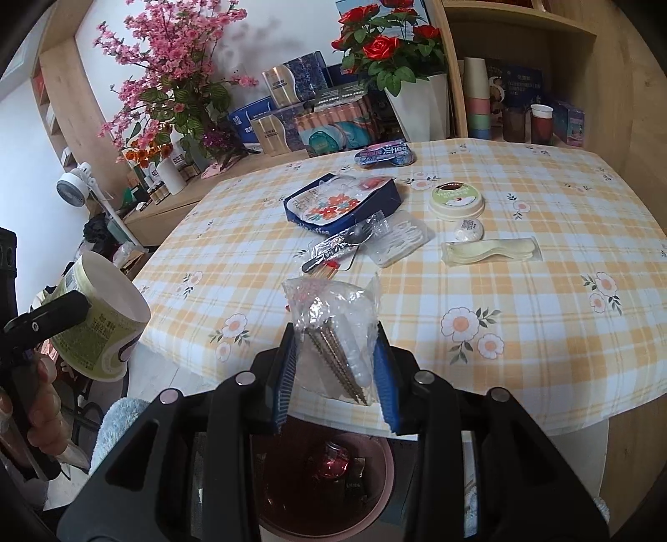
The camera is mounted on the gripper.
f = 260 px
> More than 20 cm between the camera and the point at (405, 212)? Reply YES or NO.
YES
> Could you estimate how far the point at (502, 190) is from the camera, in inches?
13.5 in
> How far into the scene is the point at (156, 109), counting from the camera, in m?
0.741 m
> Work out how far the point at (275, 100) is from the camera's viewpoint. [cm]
75.0 cm
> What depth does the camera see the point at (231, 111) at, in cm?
98.8 cm
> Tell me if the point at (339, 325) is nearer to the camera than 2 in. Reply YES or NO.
NO
